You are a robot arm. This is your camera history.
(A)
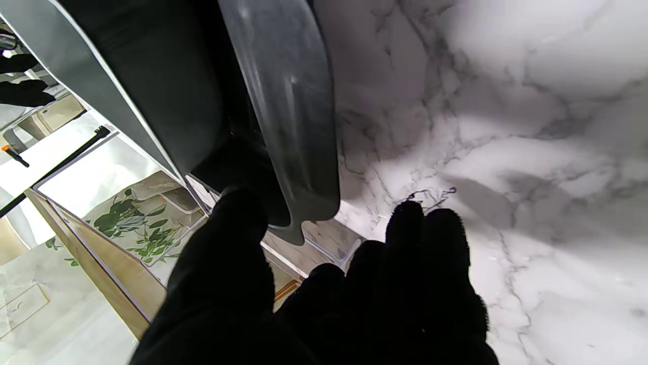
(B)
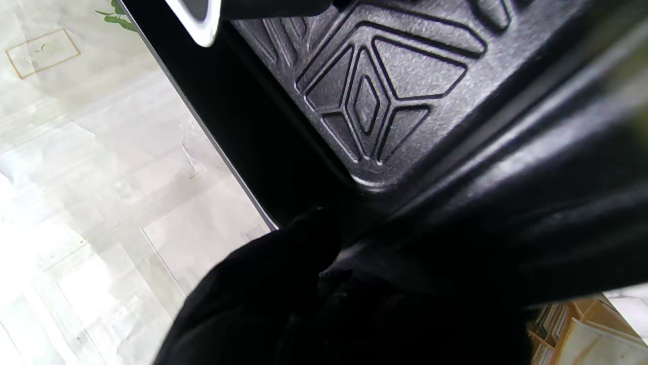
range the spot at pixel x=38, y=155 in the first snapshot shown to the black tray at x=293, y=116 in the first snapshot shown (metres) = 1.67
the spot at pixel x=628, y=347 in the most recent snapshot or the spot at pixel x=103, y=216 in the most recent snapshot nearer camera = spot at pixel x=103, y=216 in the most recent snapshot
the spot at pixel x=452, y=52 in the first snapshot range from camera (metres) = 0.10
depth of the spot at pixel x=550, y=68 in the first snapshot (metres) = 0.09
